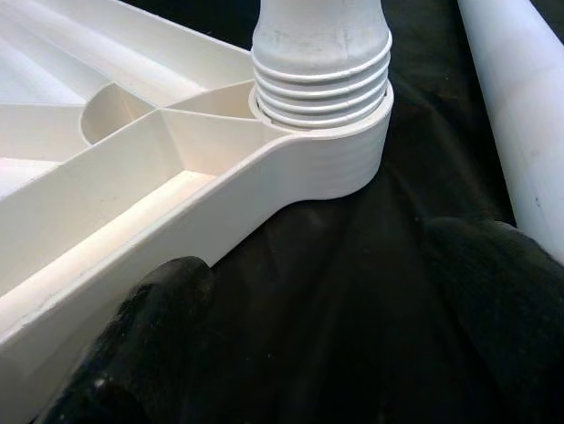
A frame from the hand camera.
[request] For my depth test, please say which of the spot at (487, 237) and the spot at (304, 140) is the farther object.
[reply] the spot at (304, 140)
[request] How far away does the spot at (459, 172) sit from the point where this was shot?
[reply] 15.7 cm
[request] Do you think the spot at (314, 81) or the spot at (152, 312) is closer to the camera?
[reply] the spot at (152, 312)
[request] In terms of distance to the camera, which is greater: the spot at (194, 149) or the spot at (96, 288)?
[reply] the spot at (194, 149)
